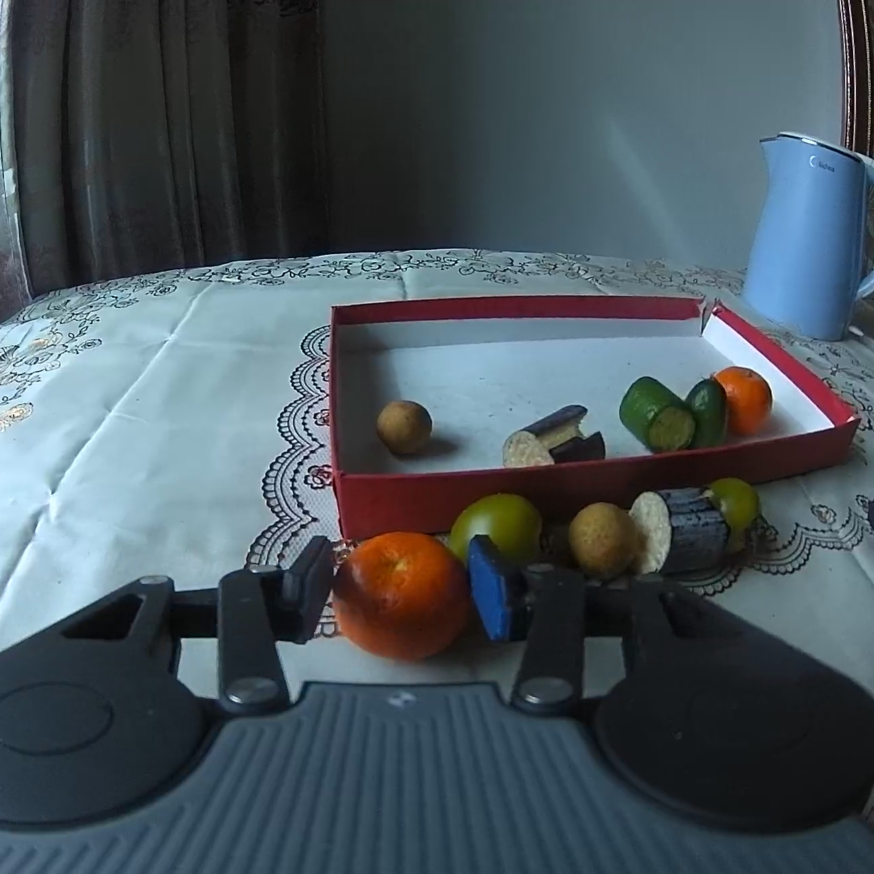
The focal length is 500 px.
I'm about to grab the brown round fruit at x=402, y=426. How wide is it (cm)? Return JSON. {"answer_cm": 2.7}
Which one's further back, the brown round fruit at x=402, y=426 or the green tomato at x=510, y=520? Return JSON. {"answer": "brown round fruit"}
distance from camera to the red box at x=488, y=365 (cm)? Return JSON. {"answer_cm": 32.4}
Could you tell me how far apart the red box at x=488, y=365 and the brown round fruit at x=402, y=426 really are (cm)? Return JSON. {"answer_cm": 11.3}
